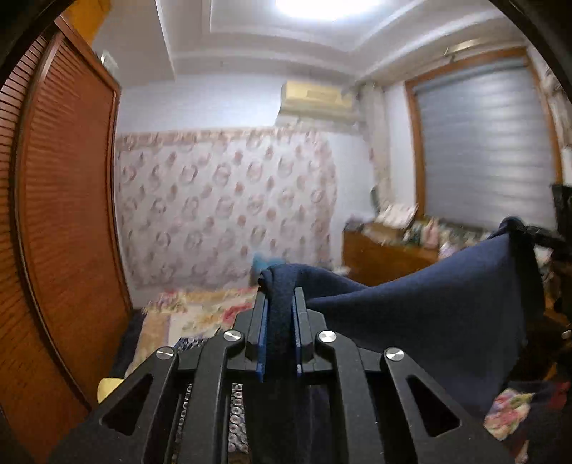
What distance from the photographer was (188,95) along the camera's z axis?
1.675 metres

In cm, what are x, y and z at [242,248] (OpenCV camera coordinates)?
(-37.7, 7.3, 211.2)

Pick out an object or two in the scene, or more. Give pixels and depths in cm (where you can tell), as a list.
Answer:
- floral cover (200, 311): 118.3 cm
- navy blue garment (422, 314)

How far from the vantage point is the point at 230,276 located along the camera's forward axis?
6.939 feet

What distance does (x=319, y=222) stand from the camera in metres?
2.261

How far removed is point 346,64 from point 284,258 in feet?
7.165

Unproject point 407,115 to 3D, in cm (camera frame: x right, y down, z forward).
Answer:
(123.4, -123.4, 165.4)

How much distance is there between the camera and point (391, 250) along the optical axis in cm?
170.1

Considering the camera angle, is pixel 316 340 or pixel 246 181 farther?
pixel 246 181

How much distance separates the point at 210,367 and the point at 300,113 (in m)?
2.264

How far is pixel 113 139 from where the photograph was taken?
843 millimetres

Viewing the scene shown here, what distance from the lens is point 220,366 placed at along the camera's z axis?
60 mm

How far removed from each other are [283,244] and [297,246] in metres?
0.155

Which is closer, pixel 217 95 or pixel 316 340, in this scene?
pixel 316 340

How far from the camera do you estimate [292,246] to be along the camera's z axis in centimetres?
223.4

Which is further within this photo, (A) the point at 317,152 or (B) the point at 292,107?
(A) the point at 317,152

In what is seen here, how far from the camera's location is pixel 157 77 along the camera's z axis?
1.488 metres

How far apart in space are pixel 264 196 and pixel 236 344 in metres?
2.071
